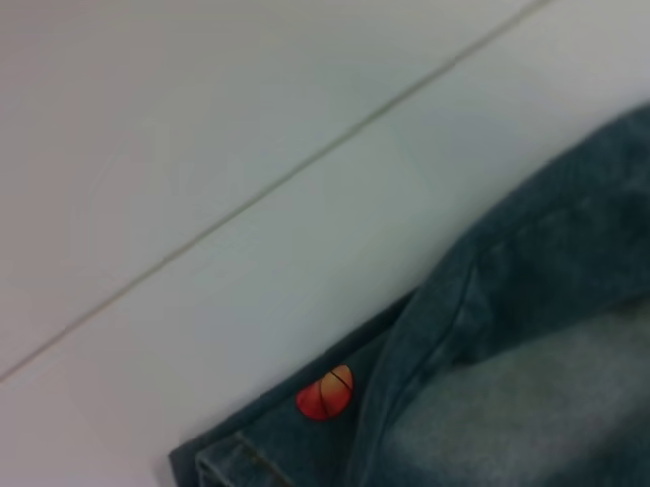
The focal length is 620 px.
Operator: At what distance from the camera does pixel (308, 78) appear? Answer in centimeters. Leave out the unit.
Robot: 39.8
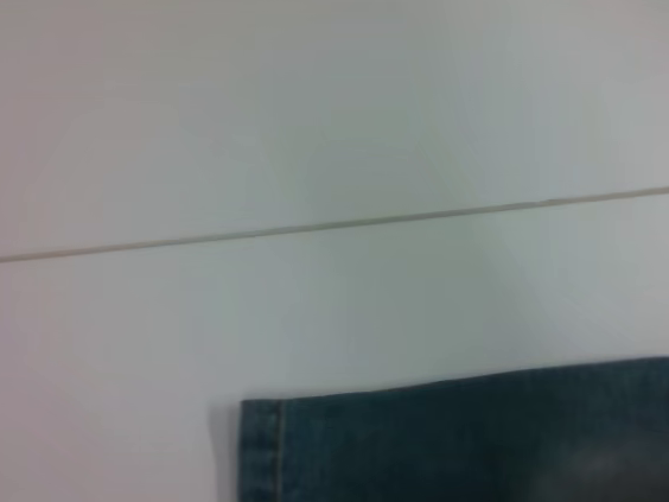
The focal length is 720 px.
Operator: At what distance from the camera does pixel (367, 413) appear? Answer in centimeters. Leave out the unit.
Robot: 32.1
